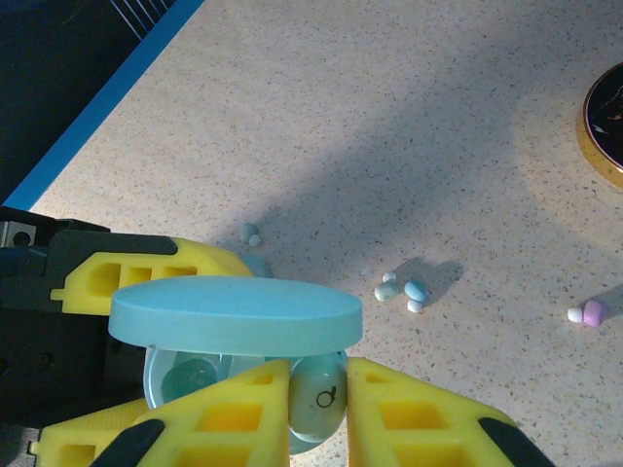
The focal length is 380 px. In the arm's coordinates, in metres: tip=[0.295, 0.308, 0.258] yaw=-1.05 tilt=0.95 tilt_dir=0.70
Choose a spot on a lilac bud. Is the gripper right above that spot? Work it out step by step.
Lilac bud: at (590, 311)
Going straight down, the gripper lands at: (318, 378)
Gap right in the picture ~ 0.155 m
Gap up in the picture ~ 0.068 m
Picture right, in the arm's axes = (cos(yaw), sin(yaw)) = (cos(-1.05), sin(-1.05)) = (0.498, -0.867)
Picture up, in the arm's axes = (-sin(yaw), cos(yaw)) = (0.867, 0.498)
Move = gap right * picture right + gap up * picture up = 0.155 * (0.498, -0.867) + 0.068 * (0.867, 0.498) = (0.136, -0.101) m
Goal = tip + move = (0.295, 0.308) + (0.136, -0.101) = (0.431, 0.207) m
Distance to move = sqrt(0.136**2 + (-0.101)**2) = 0.169 m
Lined up (within 0.02 m)? 0.169 >= 0.02, so no
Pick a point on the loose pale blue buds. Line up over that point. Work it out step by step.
Loose pale blue buds: at (418, 291)
Going straight down, the gripper lands at: (318, 378)
Gap right in the picture ~ 0.031 m
Gap up in the picture ~ 0.094 m
Picture right, in the arm's axes = (cos(yaw), sin(yaw)) = (cos(-1.05), sin(-1.05)) = (0.498, -0.867)
Picture up, in the arm's axes = (-sin(yaw), cos(yaw)) = (0.867, 0.498)
Move = gap right * picture right + gap up * picture up = 0.031 * (0.498, -0.867) + 0.094 * (0.867, 0.498) = (0.097, 0.020) m
Goal = tip + move = (0.295, 0.308) + (0.097, 0.020) = (0.392, 0.328) m
Distance to move = sqrt(0.097**2 + 0.020**2) = 0.099 m
Lined up before moving (within 0.02 m)? 0.099 >= 0.02, so no
